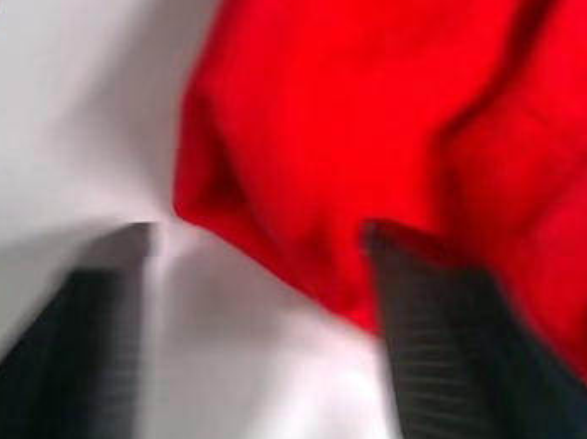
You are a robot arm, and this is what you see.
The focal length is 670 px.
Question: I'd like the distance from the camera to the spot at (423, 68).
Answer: 0.122m

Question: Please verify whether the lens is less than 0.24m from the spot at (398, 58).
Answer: yes

